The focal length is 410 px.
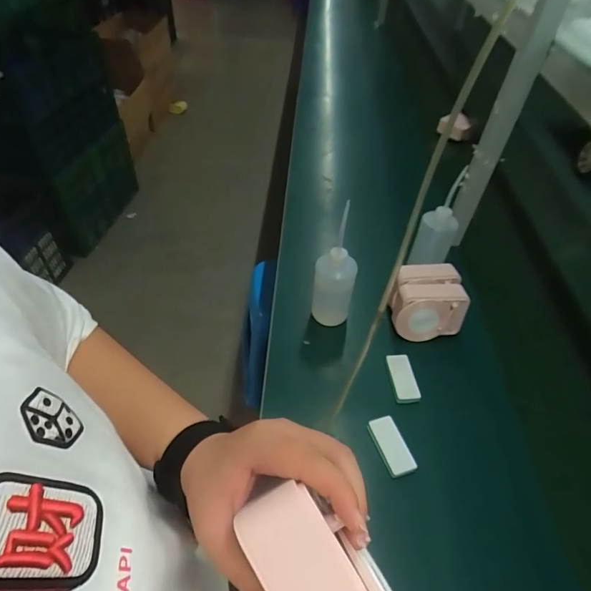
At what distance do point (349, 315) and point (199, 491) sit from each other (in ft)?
1.85

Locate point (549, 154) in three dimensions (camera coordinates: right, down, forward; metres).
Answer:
(0.778, -0.431, 1.263)

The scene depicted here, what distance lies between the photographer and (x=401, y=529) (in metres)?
0.64

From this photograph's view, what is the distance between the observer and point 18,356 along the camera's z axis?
0.657 feet

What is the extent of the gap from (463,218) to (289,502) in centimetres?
84.6

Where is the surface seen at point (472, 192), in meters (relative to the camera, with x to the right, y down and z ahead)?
(0.377, -0.219, 0.875)

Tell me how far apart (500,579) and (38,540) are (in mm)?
659

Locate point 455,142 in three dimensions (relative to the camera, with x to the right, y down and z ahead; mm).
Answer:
(513, -492, 1323)

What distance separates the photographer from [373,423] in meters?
0.67

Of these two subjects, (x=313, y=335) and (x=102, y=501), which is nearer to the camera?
(x=102, y=501)

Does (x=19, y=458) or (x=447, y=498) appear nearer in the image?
(x=19, y=458)

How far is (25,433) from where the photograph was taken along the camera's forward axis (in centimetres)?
18.3

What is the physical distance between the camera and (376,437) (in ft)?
2.15

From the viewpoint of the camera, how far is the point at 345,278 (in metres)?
0.72

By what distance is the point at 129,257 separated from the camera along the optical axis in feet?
6.61

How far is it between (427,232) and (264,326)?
0.57m

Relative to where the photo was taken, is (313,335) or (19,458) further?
(313,335)

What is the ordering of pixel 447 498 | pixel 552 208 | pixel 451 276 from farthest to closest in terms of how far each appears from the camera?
pixel 552 208 → pixel 451 276 → pixel 447 498

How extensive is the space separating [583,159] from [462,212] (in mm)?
574

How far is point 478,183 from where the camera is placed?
0.87 m

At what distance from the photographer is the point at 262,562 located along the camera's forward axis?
0.697 ft

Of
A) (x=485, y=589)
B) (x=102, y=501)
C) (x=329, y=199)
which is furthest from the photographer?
(x=329, y=199)

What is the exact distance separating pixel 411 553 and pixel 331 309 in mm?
421
